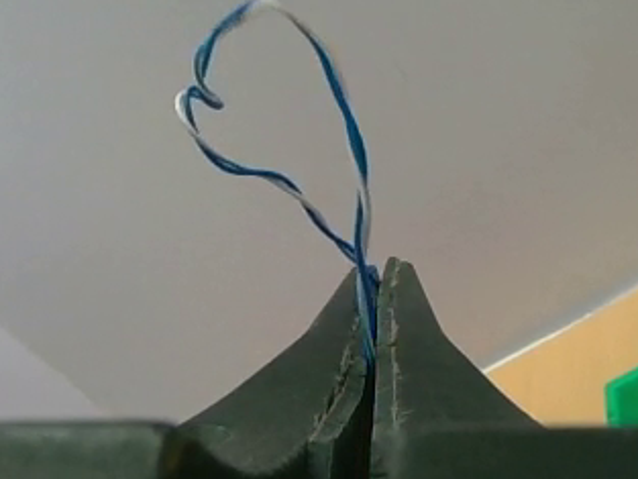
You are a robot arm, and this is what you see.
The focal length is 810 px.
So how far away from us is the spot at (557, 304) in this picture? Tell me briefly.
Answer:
Along the camera's viewing axis, the spot at (557, 304) is 83.8 cm out.
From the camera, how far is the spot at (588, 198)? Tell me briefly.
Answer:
The camera is separated from the spot at (588, 198) by 76.5 cm.
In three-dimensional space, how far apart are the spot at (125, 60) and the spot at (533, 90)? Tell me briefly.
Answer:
The spot at (533, 90) lies at a distance from the spot at (125, 60) of about 41.0 cm.
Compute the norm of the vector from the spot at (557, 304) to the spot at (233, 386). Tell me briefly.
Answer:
The estimated distance from the spot at (233, 386) to the spot at (557, 304) is 42.1 cm.
